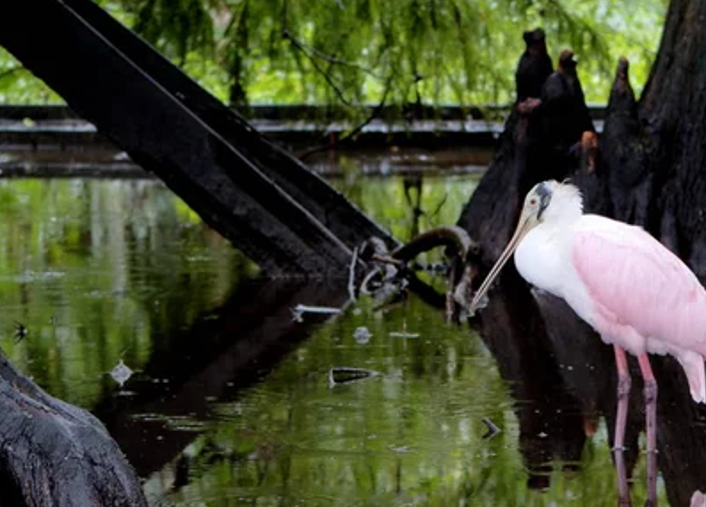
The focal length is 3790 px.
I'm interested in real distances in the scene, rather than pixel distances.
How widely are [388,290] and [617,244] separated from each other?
7455 millimetres

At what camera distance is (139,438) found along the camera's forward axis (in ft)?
48.0

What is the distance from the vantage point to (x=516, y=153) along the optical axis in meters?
23.9

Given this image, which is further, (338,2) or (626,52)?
(626,52)

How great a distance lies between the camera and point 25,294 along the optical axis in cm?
2271

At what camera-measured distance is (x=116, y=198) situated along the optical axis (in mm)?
35579

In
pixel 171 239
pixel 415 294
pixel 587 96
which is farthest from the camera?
pixel 587 96

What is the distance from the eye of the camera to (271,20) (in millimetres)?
27235

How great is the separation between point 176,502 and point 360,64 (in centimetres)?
1644

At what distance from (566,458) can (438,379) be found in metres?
3.03

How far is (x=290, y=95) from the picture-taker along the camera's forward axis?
42.8 m

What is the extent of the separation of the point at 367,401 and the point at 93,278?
8.54 m

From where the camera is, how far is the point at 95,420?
1225cm

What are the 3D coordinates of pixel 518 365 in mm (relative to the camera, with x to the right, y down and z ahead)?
(779, 528, 17876)

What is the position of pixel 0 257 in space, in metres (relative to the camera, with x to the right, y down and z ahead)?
(-2.46, 0.02, 26.49)

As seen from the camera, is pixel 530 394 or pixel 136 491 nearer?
pixel 136 491

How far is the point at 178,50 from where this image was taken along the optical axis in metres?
27.3

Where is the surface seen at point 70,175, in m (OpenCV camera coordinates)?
(-2.96, -0.82, 39.67)

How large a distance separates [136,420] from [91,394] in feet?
3.60

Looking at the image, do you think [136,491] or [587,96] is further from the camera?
[587,96]

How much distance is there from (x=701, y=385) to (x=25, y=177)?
2468 cm

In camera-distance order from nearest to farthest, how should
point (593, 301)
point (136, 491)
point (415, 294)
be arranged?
point (136, 491)
point (593, 301)
point (415, 294)

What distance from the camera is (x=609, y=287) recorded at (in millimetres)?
15160
